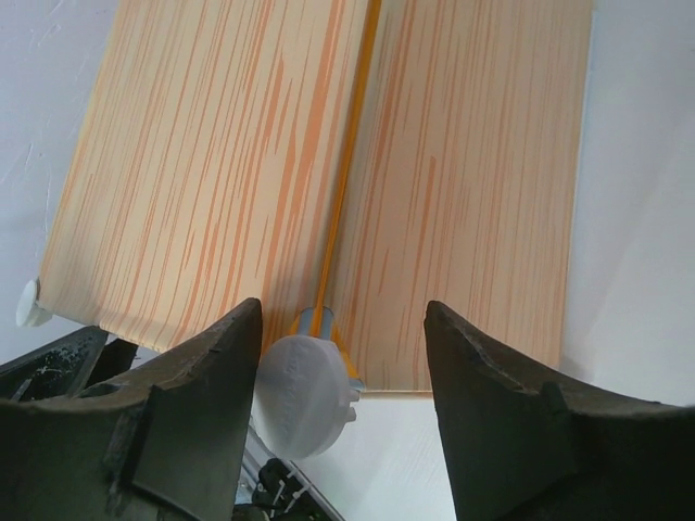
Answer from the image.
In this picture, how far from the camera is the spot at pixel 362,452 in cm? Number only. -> 47.1
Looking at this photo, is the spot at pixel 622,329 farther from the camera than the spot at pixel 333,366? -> Yes
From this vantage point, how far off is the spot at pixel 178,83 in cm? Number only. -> 23.7
